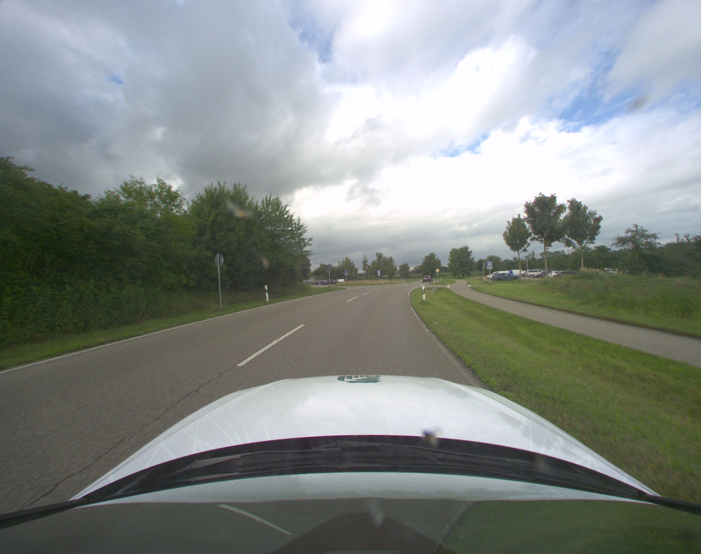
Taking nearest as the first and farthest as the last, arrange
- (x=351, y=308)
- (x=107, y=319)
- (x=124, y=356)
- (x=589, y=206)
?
(x=124, y=356) < (x=107, y=319) < (x=351, y=308) < (x=589, y=206)

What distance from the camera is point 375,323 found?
28.3ft

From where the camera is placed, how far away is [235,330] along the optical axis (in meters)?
7.36

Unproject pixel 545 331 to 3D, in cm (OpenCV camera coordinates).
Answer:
(511, 148, 706)

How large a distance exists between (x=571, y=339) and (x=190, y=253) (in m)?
17.4

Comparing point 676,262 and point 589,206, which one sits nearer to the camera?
point 589,206

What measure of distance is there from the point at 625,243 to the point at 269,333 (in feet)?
124

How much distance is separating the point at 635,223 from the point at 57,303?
42725 millimetres

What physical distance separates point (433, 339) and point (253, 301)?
14055mm

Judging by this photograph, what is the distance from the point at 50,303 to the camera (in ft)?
24.7

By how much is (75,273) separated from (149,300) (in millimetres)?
2778

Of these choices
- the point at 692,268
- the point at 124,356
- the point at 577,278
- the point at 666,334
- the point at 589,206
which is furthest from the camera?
the point at 692,268

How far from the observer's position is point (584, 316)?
970 centimetres

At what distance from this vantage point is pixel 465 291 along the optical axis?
25701 millimetres

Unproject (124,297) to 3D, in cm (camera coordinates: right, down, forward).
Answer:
(-853, 81, 967)

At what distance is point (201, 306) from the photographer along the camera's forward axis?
520 inches

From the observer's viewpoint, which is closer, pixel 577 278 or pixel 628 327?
pixel 628 327

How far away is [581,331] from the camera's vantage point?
7265 mm

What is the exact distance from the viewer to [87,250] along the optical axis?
379 inches

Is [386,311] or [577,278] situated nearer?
[386,311]

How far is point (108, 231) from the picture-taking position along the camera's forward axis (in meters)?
10.0

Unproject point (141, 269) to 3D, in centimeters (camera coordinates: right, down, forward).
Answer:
(-923, -26, 1134)

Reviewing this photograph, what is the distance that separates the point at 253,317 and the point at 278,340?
4297 millimetres
